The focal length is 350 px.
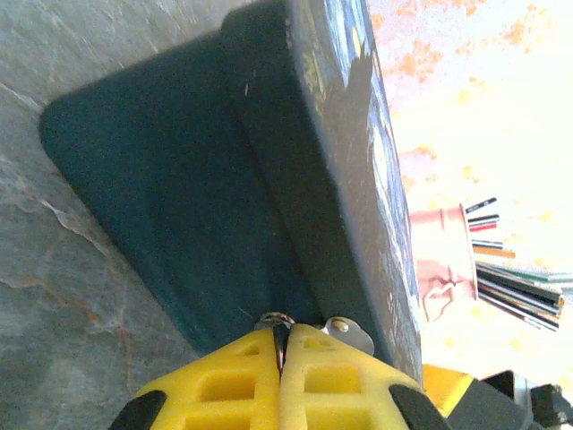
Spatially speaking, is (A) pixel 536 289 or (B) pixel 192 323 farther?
(A) pixel 536 289

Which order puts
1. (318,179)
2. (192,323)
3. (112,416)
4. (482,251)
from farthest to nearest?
(482,251) > (192,323) > (112,416) > (318,179)

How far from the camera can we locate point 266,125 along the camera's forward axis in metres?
0.069

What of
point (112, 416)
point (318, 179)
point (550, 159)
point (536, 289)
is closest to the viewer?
point (318, 179)

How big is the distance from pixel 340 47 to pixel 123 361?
0.110 metres

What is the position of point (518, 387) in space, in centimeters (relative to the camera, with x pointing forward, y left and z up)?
(24.2, -16.4, -11.9)

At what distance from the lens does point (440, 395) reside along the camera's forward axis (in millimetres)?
182

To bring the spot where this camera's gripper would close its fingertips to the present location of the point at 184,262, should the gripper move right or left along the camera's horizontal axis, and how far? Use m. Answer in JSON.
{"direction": "left", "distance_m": 0.029}

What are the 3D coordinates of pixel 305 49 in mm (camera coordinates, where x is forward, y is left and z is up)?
(65, -4, 31)

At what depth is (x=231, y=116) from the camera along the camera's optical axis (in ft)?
0.234

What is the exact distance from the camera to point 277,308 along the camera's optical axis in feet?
0.331

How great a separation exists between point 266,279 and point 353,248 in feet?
0.088

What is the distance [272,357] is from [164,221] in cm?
4.6

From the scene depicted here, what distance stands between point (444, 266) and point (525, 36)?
323mm

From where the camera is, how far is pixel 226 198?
0.273 ft

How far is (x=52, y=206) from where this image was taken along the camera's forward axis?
92mm

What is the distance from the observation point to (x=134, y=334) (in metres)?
0.111

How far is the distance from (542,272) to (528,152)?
352mm

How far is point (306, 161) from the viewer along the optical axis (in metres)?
0.071

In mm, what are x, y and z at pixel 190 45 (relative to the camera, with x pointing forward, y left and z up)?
(70, 18, 34)

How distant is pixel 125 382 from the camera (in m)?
0.105

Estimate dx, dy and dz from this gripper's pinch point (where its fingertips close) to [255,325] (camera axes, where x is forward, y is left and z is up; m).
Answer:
(0.014, 0.009, 0.001)

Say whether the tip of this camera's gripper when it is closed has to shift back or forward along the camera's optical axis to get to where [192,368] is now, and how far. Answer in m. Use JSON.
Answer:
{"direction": "back", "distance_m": 0.023}

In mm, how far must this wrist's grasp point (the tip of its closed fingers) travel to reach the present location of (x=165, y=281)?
44

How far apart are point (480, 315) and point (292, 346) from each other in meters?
0.850

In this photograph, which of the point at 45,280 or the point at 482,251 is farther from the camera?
the point at 482,251

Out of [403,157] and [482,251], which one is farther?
[403,157]
